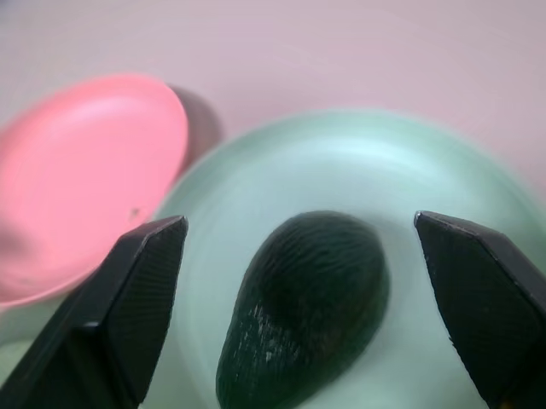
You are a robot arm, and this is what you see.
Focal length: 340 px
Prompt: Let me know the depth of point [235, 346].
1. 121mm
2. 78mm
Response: 1. 121mm

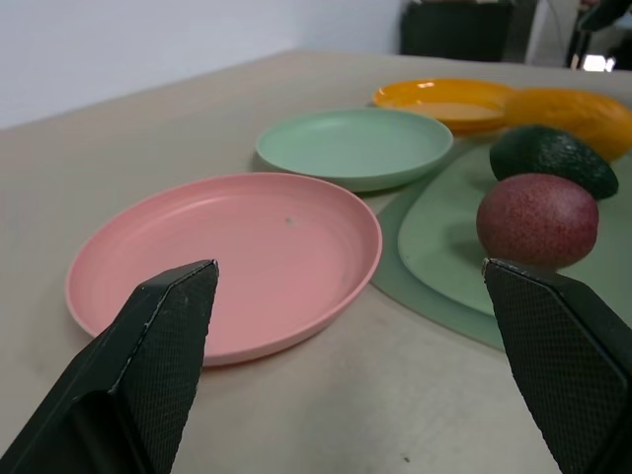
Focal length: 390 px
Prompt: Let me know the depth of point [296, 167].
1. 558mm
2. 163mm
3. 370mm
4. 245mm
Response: 3. 370mm

